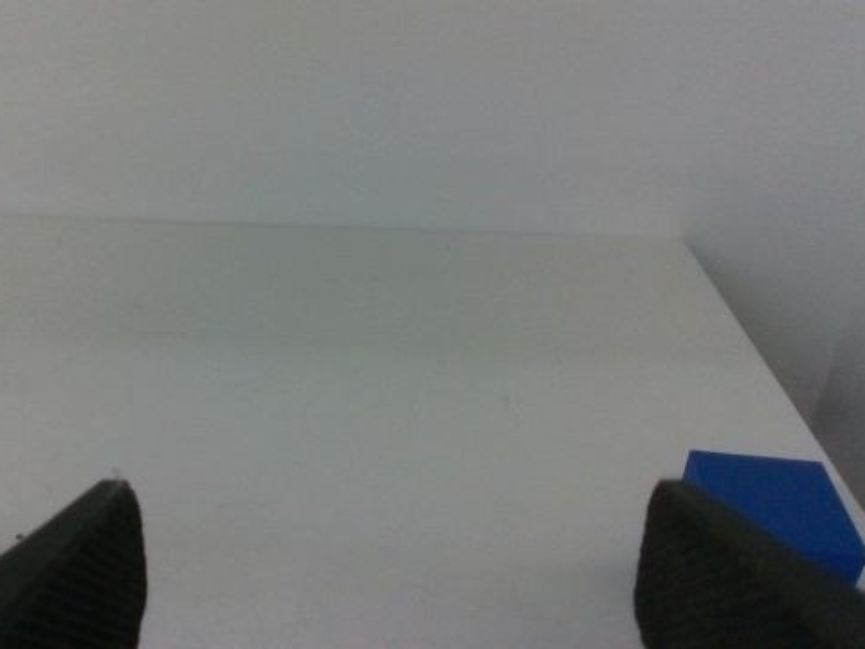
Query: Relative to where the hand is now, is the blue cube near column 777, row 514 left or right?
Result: right
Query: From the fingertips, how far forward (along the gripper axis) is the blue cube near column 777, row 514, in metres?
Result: 0.14 metres
